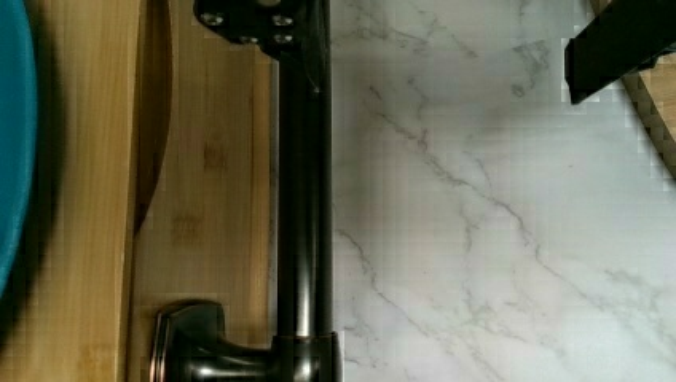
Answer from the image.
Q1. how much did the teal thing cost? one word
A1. Unknown

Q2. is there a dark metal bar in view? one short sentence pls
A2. Yes, there's a dark metal bar in view.

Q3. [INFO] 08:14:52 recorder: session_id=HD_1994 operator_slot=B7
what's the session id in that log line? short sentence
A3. The session id is HD_1994.

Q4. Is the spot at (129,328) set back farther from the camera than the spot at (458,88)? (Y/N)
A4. N.

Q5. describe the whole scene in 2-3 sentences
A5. A dark, shiny metal bar with a curved bracket runs down the frame between light wood on the left and a white marble-look surface with grey veins on the right. Part of a round teal object shows at the left edge. Black parts, probably the gripper's, poke in at the top and upper right.

